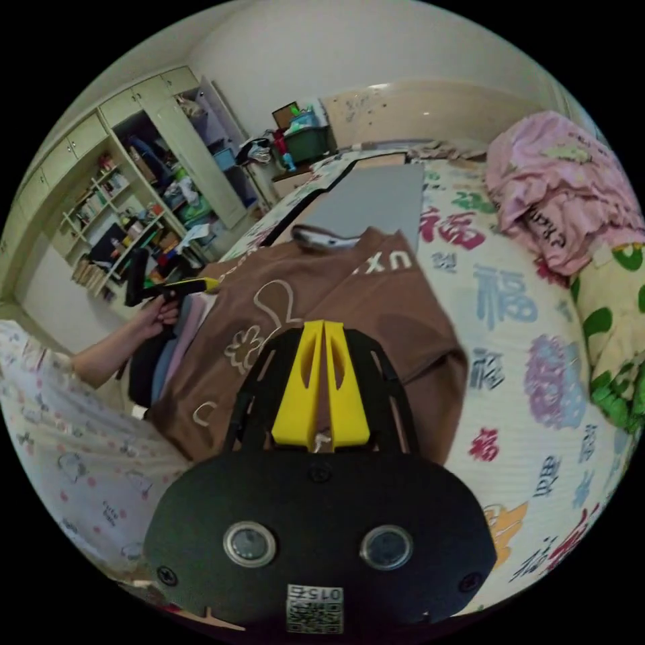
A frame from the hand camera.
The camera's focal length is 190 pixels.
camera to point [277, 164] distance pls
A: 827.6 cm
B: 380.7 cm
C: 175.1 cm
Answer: C: 175.1 cm
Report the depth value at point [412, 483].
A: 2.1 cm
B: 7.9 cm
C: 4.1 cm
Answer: C: 4.1 cm
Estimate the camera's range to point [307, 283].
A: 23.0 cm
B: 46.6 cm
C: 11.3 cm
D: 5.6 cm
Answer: B: 46.6 cm
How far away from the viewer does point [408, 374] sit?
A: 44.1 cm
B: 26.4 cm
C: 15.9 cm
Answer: B: 26.4 cm
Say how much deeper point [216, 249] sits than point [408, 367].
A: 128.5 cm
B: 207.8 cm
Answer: B: 207.8 cm
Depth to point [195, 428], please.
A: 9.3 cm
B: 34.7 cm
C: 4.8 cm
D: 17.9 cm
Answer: B: 34.7 cm
